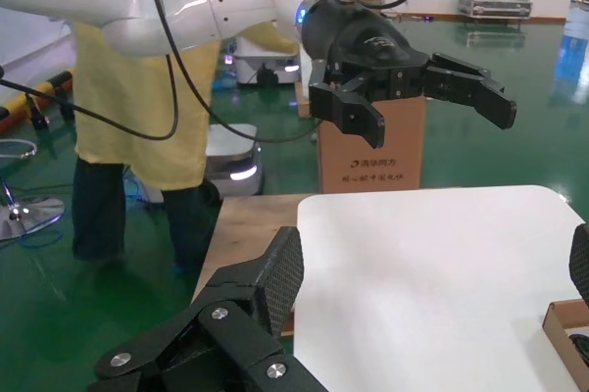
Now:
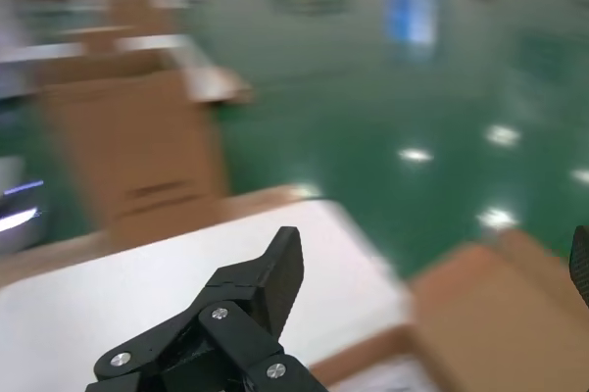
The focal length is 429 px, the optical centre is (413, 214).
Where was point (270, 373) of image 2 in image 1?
on the gripper
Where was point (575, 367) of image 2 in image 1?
out of view
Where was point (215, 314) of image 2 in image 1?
on the gripper
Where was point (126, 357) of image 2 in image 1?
on the gripper
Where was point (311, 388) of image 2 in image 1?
on the gripper
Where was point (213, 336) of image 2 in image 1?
on the gripper
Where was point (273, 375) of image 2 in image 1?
on the gripper
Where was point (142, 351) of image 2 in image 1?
on the gripper
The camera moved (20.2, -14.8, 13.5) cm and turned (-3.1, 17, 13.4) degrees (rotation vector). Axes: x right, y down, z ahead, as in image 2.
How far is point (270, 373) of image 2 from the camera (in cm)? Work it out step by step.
Same point in image 1: it moves with the camera, so can't triangulate
Depth ≈ 8.1 cm
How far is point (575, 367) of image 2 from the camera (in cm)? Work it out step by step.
Same point in image 1: out of view, so can't triangulate
Depth ≈ 50.7 cm
